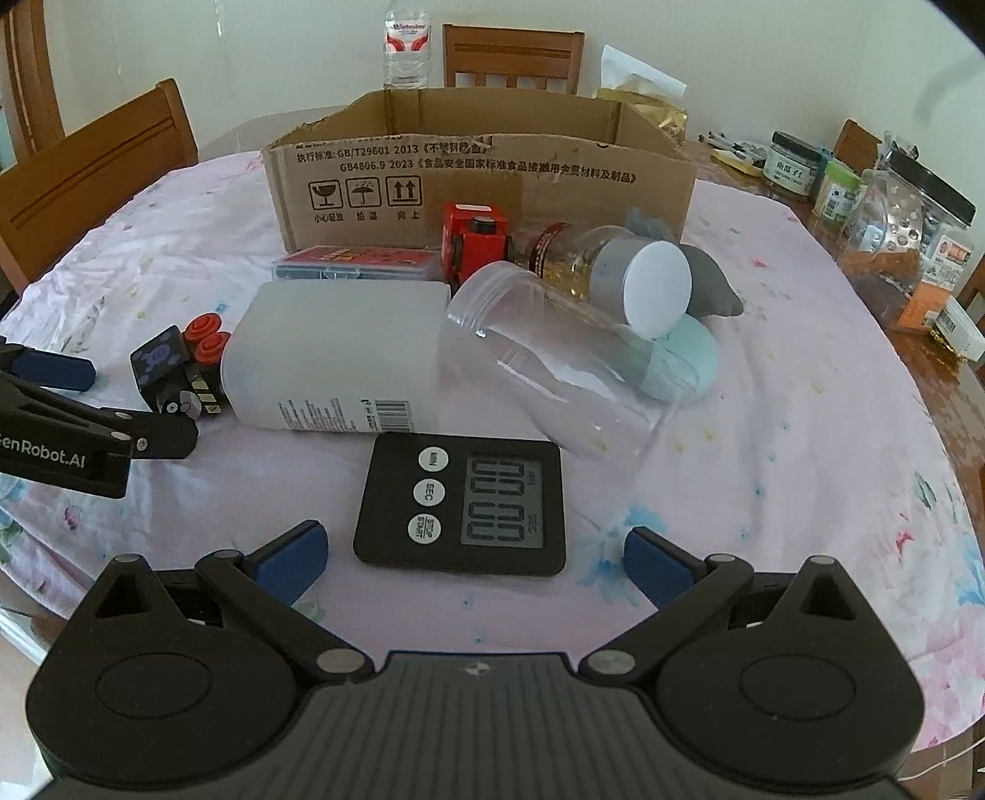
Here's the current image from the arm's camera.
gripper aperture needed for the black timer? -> Maybe 68 mm.
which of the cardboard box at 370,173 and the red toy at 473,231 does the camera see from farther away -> The cardboard box, by depth.
